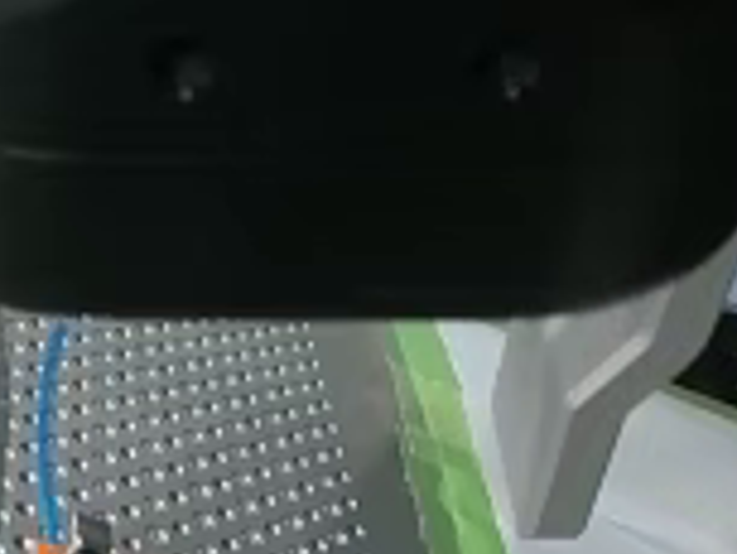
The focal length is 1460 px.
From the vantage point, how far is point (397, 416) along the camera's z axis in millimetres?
702

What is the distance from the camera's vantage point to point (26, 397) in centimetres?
55.3

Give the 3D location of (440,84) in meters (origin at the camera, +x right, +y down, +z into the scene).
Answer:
(0.004, -0.010, 0.081)

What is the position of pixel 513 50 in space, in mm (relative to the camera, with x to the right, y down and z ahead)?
(7, -12, 81)

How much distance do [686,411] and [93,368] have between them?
0.453 m

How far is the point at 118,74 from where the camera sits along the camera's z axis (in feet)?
0.257

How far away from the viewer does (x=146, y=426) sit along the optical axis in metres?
0.578

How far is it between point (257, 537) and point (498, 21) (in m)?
0.483

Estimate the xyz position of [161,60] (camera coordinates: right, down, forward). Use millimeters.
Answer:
(-11, -11, 78)

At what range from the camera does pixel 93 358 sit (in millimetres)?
609

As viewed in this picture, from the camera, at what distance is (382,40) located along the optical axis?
0.079 metres

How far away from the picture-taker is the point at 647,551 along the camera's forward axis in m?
0.735

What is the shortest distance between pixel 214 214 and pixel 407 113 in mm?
12

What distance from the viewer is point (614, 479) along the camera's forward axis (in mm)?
782

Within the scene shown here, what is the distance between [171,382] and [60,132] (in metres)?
0.548

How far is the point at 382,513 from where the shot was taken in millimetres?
611
